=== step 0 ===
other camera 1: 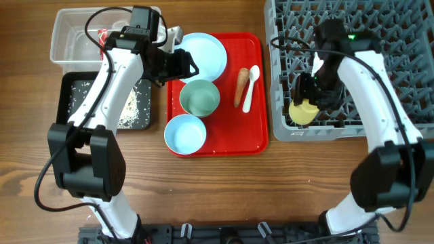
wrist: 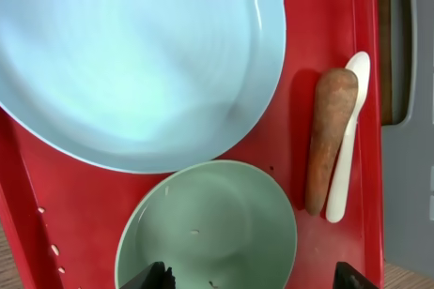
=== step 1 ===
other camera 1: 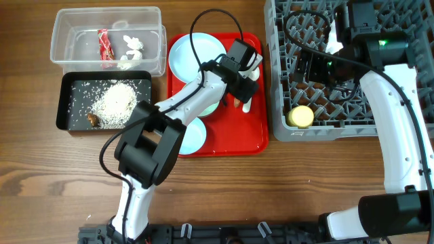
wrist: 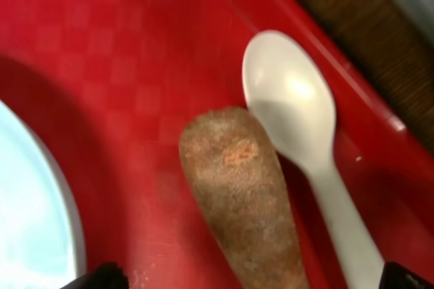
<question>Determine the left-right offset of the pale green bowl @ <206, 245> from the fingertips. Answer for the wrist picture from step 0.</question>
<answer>The horizontal offset in the image from the tool tip to the pale green bowl @ <206, 245> is 3.4 centimeters left.</answer>
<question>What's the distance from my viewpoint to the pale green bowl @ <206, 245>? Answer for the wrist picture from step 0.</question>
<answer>Along the camera's viewing axis, the pale green bowl @ <206, 245> is 22.8 centimeters out.</answer>
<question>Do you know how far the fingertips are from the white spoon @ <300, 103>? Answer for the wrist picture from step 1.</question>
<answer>From the fingertips, the distance to the white spoon @ <300, 103> comes to 7.1 centimeters.</answer>
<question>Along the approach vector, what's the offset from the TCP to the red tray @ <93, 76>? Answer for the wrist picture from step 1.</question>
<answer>The remaining forward travel before the fingers are even with the red tray @ <93, 76> is 7.4 centimeters.</answer>
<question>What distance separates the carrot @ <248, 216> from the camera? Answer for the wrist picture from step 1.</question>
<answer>The range from the camera to the carrot @ <248, 216> is 10.4 centimeters.</answer>
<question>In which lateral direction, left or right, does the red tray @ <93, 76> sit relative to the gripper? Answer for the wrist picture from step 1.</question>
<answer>The lateral correction needed for the red tray @ <93, 76> is to the left.</answer>
